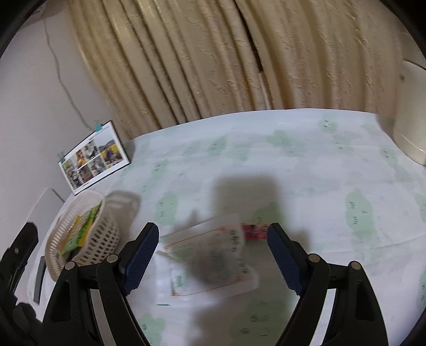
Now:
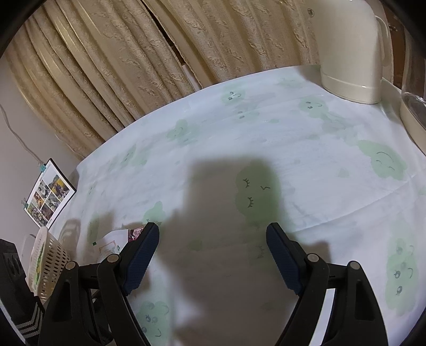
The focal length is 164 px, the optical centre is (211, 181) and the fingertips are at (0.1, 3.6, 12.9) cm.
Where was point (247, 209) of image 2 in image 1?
[353, 225]
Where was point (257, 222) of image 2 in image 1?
[361, 237]
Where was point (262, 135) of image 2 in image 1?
[359, 169]
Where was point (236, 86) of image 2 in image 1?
[330, 116]
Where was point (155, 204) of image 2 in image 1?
[269, 204]
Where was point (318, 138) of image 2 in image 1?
[393, 184]
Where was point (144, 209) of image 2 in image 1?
[255, 206]
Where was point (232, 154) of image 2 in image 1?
[340, 179]
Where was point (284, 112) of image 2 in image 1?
[370, 155]
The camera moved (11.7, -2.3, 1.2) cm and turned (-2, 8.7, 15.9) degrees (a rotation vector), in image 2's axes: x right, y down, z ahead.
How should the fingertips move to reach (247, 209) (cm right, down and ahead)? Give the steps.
In image 1: (353, 225)
Lens distortion: too large to triangulate
Estimated depth ~ 14.1 cm
Right of the camera = (x - centre x) * depth / focal length = (247 - 211) * 14.1 / 164 = 3.1 cm
Down from the camera = (y - centre y) * depth / focal length = (209 - 181) * 14.1 / 164 = 2.4 cm
From the fingertips = (right, down, depth) - fingertips = (3.1, 2.4, 14.1) - (0.1, 3.6, 12.9) = (3.0, -1.2, 1.2) cm
Between the fingers? maybe
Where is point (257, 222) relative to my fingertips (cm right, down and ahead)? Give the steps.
In image 1: (361, 237)
Lens distortion: too large to triangulate
Estimated depth ~ 13.0 cm
Right of the camera ~ 3.8 cm
Down from the camera ~ 3.5 cm
From the fingertips = (right, down, depth) - fingertips = (3.8, 3.5, 13.0) - (0.1, 3.6, 12.9) = (3.7, -0.1, 0.1) cm
Between the fingers? maybe
